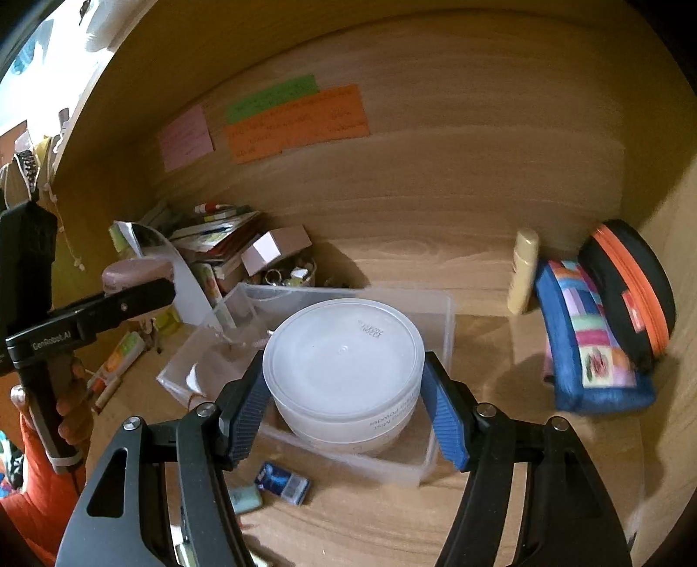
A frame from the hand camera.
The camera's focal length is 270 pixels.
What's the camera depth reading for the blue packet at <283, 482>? It's about 18.2 cm away.
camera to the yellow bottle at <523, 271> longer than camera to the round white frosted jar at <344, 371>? Yes
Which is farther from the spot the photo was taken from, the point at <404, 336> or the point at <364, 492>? It would be the point at <364, 492>.
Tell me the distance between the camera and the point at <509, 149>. I'd estimate 21.7 cm.
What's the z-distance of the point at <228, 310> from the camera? 30.8 cm, roughly.
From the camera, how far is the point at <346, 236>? The camera is 36.2 cm from the point at <346, 236>.
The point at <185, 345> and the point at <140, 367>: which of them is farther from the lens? I think the point at <140, 367>.
